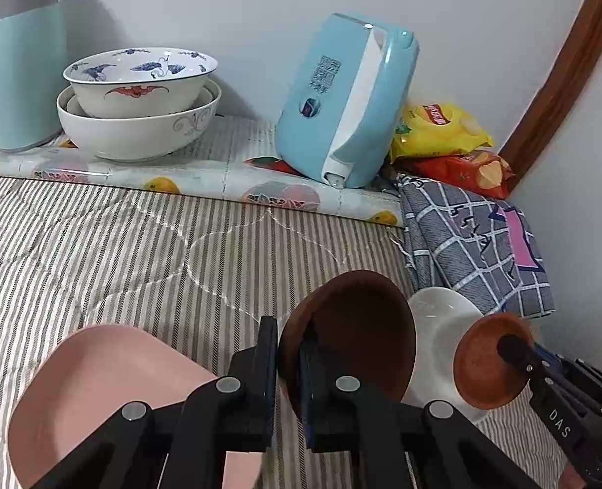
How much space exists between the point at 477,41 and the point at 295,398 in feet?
1.821

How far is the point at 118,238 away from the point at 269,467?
0.751 ft

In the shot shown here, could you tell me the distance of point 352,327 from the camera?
0.450ft

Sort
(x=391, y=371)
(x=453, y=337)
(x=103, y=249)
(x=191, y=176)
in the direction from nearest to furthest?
(x=391, y=371) < (x=103, y=249) < (x=453, y=337) < (x=191, y=176)

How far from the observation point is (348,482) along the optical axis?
17.5 centimetres

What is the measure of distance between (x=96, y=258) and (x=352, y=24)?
0.334 metres

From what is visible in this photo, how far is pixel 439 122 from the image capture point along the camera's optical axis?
395 millimetres

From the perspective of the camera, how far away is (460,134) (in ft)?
1.252

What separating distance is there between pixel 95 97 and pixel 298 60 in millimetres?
282

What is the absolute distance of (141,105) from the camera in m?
0.231

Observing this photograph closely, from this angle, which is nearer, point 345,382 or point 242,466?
point 345,382

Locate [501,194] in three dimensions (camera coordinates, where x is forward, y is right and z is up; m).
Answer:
(0.341, 0.272, 0.068)

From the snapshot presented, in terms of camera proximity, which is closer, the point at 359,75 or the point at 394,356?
the point at 394,356

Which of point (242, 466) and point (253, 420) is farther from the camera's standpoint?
point (242, 466)

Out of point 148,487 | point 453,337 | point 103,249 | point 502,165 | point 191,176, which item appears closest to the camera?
point 148,487

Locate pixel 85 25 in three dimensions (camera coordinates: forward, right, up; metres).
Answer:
(0.258, -0.295, 0.311)

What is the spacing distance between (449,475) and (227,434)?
5.1 cm

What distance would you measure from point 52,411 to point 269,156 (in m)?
0.358

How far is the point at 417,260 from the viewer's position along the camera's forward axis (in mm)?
315

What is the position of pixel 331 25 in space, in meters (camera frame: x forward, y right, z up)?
(0.270, 0.037, 0.241)

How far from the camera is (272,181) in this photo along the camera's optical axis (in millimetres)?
306

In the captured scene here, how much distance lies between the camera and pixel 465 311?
0.248m

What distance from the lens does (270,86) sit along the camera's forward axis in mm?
405
